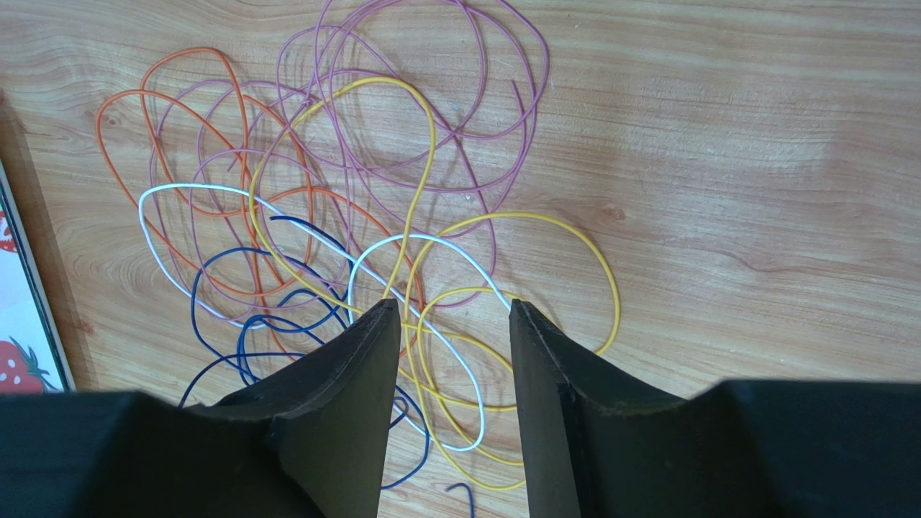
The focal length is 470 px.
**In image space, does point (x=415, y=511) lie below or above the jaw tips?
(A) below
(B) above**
(A)

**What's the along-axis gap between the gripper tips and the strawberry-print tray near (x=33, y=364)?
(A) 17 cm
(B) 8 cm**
(B)

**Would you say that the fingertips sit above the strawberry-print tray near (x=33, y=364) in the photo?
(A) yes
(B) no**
(A)

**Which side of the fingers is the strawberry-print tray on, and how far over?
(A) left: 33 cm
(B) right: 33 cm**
(A)

